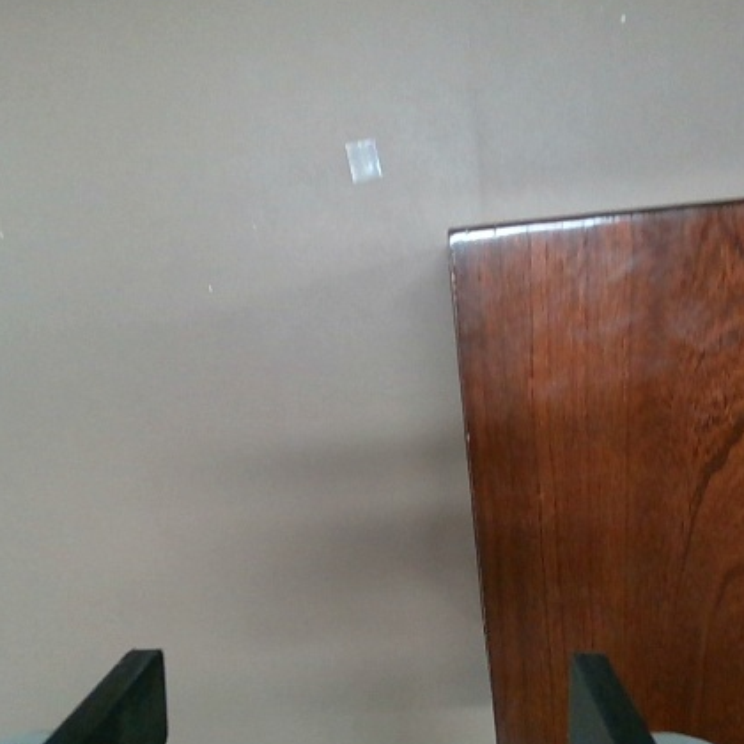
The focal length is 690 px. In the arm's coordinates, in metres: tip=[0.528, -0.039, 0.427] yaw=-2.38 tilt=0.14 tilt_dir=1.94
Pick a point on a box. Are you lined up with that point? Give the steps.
Box: pixel (691, 472)
Where the gripper would land: (426, 375)
Error right in the image ≈ 0.153 m
Error up in the image ≈ -0.022 m
Image right, in the arm's axes = (cos(yaw), sin(yaw)) = (cos(-2.38), sin(-2.38)) = (-0.724, -0.690)
Image up, in the arm's axes = (-sin(yaw), cos(yaw)) = (0.690, -0.724)
Move = error right × image right + error up × image up = 0.153 × (-0.724, -0.690) + (-0.022) × (0.690, -0.724) = (-0.126, -0.090) m
Goal = tip + move = (0.528, -0.039) + (-0.126, -0.090) = (0.402, -0.129) m
Length of the move = √((-0.126)² + (-0.090)²) = 0.155 m
Lined up (within 0.02 m)? 0.155 ≥ 0.02, so no
